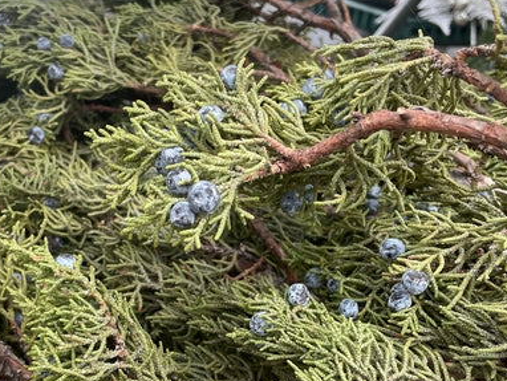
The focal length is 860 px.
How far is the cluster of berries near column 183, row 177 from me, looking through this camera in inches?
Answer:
13.4 inches
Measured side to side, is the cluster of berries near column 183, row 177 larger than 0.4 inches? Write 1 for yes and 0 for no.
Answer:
1
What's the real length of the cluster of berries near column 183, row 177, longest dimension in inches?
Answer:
2.6 inches
